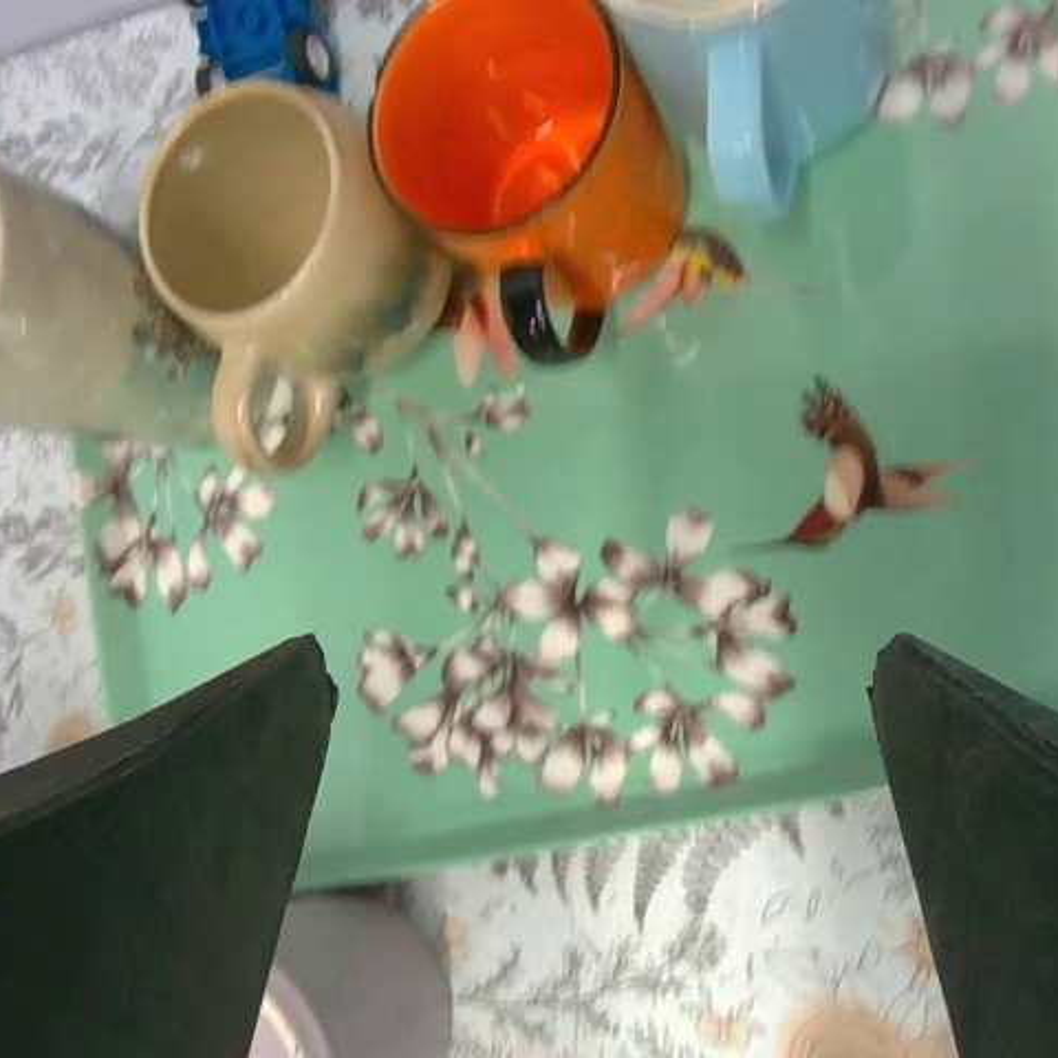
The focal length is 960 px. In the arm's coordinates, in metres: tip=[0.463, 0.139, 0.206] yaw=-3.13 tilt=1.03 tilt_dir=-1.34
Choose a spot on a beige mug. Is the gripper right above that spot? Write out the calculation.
Beige mug: at (318, 314)
Spot straight below the gripper: (804, 652)
Error right in the image: about -0.146 m
Error up in the image: about 0.115 m
Image right, in the arm's axes = (cos(yaw), sin(yaw)) = (cos(-3.13), sin(-3.13)) = (-1.000, -0.012)
Image up, in the arm's axes = (-sin(yaw), cos(yaw)) = (0.012, -1.000)
Move = error right * image right + error up * image up = -0.146 * (-1.000, -0.012) + 0.115 * (0.012, -1.000) = (0.147, -0.113) m
Goal = tip + move = (0.463, 0.139) + (0.147, -0.113) = (0.610, 0.026) m
Distance to move = sqrt(0.147^2 + (-0.113)^2) = 0.185 m
Lined up (within 0.02 m)? 0.185 >= 0.02, so no
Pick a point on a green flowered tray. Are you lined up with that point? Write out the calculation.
Green flowered tray: at (605, 556)
Spot straight below the gripper: (804, 652)
Error right in the image: about -0.074 m
Error up in the image: about 0.037 m
Image right, in the arm's axes = (cos(yaw), sin(yaw)) = (cos(-3.13), sin(-3.13)) = (-1.000, -0.012)
Image up, in the arm's axes = (-sin(yaw), cos(yaw)) = (0.012, -1.000)
Move = error right * image right + error up * image up = -0.074 * (-1.000, -0.012) + 0.037 * (0.012, -1.000) = (0.074, -0.036) m
Goal = tip + move = (0.463, 0.139) + (0.074, -0.036) = (0.537, 0.103) m
Distance to move = sqrt(0.074^2 + (-0.036)^2) = 0.082 m
Lined up (within 0.02 m)? 0.082 >= 0.02, so no
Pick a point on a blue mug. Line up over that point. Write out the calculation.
Blue mug: at (761, 67)
Spot straight below the gripper: (804, 652)
Error right in the image: about 0.008 m, after correcting for the viewing angle (in raw pixels, the point is left of the landing spot)
Error up in the image: about 0.161 m
Image right, in the arm's axes = (cos(yaw), sin(yaw)) = (cos(-3.13), sin(-3.13)) = (-1.000, -0.012)
Image up, in the arm's axes = (-sin(yaw), cos(yaw)) = (0.012, -1.000)
Move = error right * image right + error up * image up = 0.008 * (-1.000, -0.012) + 0.161 * (0.012, -1.000) = (-0.006, -0.161) m
Goal = tip + move = (0.463, 0.139) + (-0.006, -0.161) = (0.457, -0.022) m
Distance to move = sqrt((-0.006)^2 + (-0.161)^2) = 0.161 m
Lined up already (within 0.02 m)? 0.161 >= 0.02, so no
